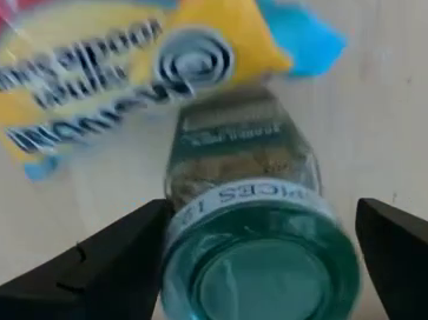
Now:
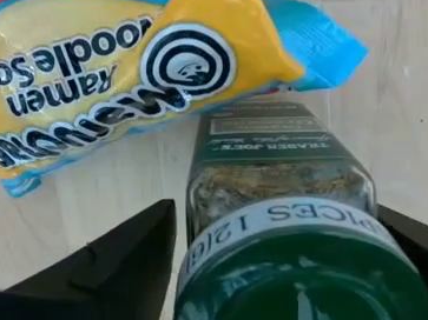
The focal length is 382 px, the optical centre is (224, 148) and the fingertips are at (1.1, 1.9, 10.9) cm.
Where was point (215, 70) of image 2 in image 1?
[217, 65]
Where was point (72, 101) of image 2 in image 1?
[93, 95]
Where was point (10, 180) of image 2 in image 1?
[32, 165]
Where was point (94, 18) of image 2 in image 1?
[110, 22]
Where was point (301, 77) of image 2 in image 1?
[290, 67]
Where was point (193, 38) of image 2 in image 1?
[199, 39]
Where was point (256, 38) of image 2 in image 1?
[252, 37]
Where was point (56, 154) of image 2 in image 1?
[76, 141]
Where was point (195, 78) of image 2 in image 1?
[200, 72]
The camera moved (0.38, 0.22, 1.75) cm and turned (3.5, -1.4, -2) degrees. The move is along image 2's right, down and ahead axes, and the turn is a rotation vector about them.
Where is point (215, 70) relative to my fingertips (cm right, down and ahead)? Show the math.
In image 1: (217, 65)
Lens distortion: small
Corrected for the turn = (217, 65) rotated by (-3.5, 1.4, 2) degrees = (229, 89)
Shift in y = 89 - 70 = 19 px
Pixels from centre = 89 - 148 = -59 px
Depth = (focal length * move down - pixels from centre * move ahead) / shift = (382 * 0.22 - (-59) * 1.75) / 19 = (84.04 - (-103.25)) / 19 = 187.29 / 19 = 9.9 cm
Right of the camera = (x - centre x) * depth / focal length = (215 - 224) * 9.9 / 382 = -0.2 cm
Down from the camera = (y - centre y) * depth / focal length = (70 - 148) * 9.9 / 382 = -2.0 cm
From the fingertips = (right, down, depth) - fingertips = (-0.2, -2.0, 9.9) - (1.1, 1.9, 10.9) = (-1.3, -3.9, -1.0) cm
Between the fingers? no
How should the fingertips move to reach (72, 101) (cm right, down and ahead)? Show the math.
In image 1: (93, 95)
Lens distortion: small
Corrected for the turn = (93, 95) rotated by (-3.5, 1.4, 2) degrees = (106, 115)
Shift in x = 106 - 72 = 34 px
Pixels from centre = 106 - 224 = -118 px
Depth = (focal length * move right - pixels from centre * move ahead) / shift = (382 * 0.38 - (-118) * 1.75) / 34 = (145.16 - (-206.5)) / 34 = 351.66 / 34 = 10.3 cm
Right of the camera = (x - centre x) * depth / focal length = (72 - 224) * 10.3 / 382 = -4.1 cm
Down from the camera = (y - centre y) * depth / focal length = (101 - 148) * 10.3 / 382 = -1.3 cm
From the fingertips = (right, down, depth) - fingertips = (-4.1, -1.3, 10.3) - (1.1, 1.9, 10.9) = (-5.2, -3.2, -0.6) cm
Between the fingers? no
